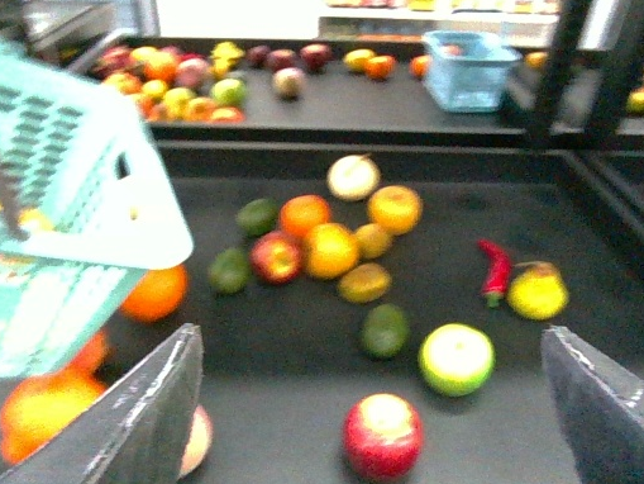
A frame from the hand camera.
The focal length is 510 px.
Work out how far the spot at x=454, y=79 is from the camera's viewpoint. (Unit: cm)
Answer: 133.6 cm
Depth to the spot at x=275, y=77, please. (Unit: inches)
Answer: 61.5 in
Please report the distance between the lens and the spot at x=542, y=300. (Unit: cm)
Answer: 71.7 cm
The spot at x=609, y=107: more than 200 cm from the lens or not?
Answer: no
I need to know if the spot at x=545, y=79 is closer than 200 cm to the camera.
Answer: yes
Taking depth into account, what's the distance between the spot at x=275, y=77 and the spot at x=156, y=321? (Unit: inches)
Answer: 42.0 in
